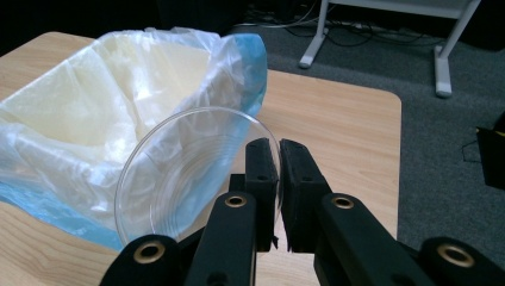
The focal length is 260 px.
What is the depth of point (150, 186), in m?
0.174
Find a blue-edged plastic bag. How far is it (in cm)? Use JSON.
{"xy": [78, 118], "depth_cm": 26.9}
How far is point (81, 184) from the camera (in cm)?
16.7
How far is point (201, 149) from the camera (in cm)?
21.5
